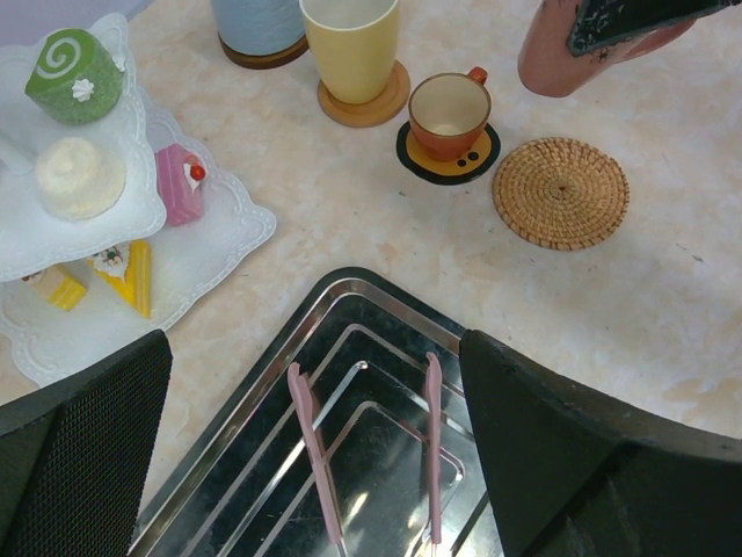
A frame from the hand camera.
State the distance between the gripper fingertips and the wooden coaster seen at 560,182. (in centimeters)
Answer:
36.0 cm away.
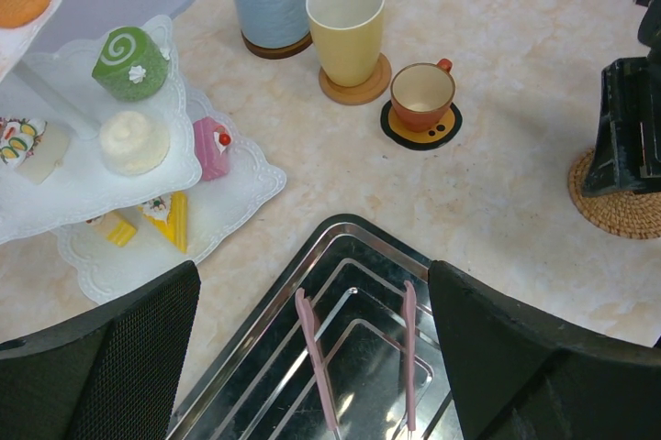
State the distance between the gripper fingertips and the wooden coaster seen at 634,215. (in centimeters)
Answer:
39.1 cm away.
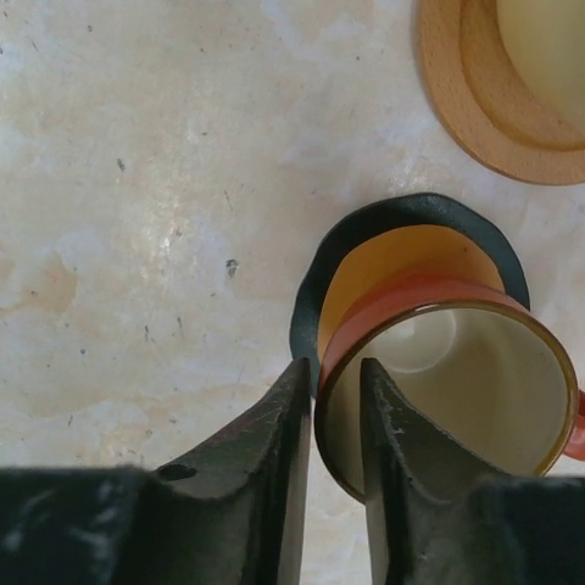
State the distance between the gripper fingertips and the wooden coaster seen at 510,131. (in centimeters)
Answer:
8.6 cm away.
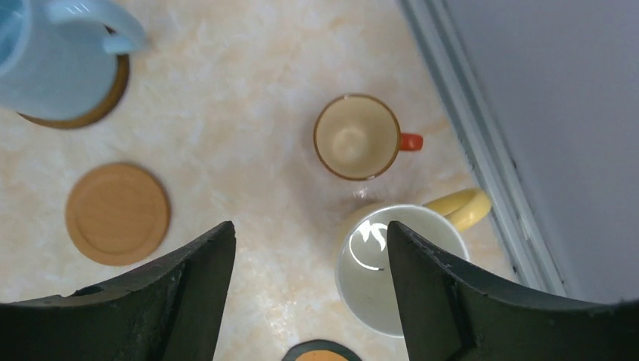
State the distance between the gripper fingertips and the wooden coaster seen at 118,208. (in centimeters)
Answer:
22.3 cm away.
